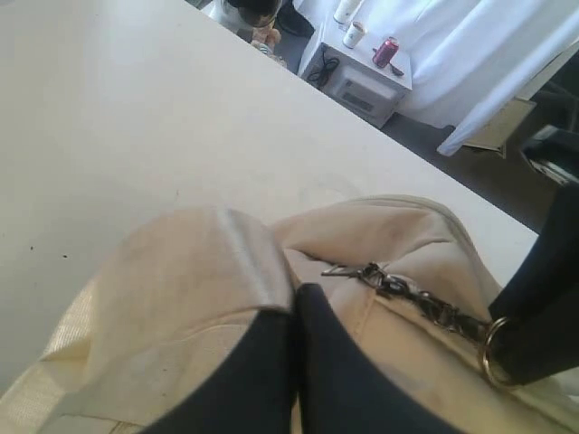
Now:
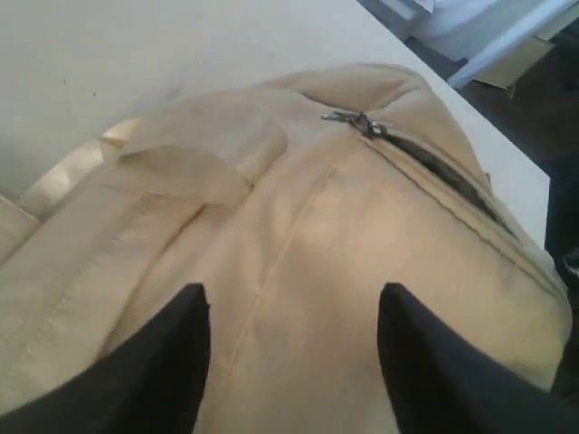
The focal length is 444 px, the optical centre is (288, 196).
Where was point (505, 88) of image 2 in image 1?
[496, 149]
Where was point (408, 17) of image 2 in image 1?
[388, 96]
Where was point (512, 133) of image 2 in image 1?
[511, 192]
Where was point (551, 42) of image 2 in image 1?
[532, 100]
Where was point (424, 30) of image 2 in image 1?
[406, 105]
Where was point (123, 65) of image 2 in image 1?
[96, 212]
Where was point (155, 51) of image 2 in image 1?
[131, 190]
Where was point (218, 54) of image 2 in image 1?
[200, 182]
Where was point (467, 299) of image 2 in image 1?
out of view
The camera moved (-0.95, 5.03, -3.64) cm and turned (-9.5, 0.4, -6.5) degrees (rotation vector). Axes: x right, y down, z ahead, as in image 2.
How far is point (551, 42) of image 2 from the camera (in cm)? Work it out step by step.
Match in image 1: (532, 100)
Lens distortion: small
Corrected for the turn = (532, 100) rotated by (9.5, -0.4, 6.5) degrees = (553, 50)
Parallax in y = 50 - 42 = 8 px, too small to triangulate
Depth ~ 220.2 cm
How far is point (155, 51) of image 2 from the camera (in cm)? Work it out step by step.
Match in image 1: (131, 190)
Lens distortion: small
Corrected for the turn = (131, 190) rotated by (9.5, -0.4, 6.5) degrees = (130, 97)
Parallax in y = 97 - 51 = 46 px
Pixels from centre = 97 - 196 = -99 px
Depth = (focal length * move down - pixels from centre * move ahead) / parallax = (444 * 5.03 - (-99) * (-3.64)) / 46 = (2233.32 - 360.36) / 46 = 1872.96 / 46 = 40.7 cm
